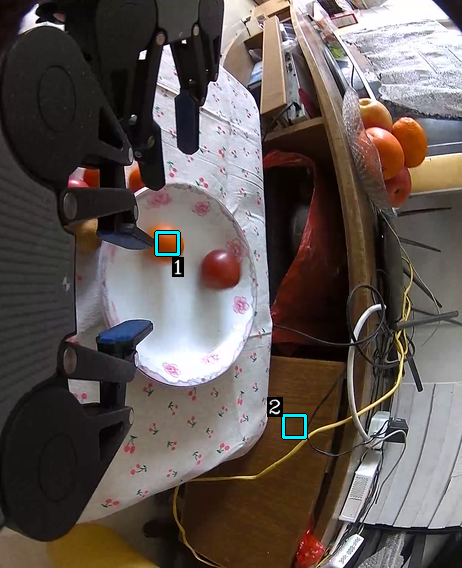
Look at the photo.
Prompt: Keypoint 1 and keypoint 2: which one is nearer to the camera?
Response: keypoint 1

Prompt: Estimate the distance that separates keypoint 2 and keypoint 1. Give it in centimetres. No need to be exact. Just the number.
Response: 28

